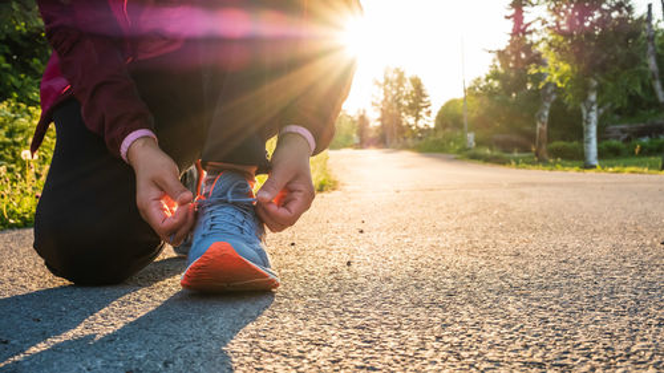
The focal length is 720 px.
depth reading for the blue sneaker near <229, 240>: 76 centimetres
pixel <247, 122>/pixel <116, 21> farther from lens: pixel <116, 21>
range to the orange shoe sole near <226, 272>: 77 centimetres
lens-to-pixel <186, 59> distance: 101 centimetres
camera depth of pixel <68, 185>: 94 centimetres
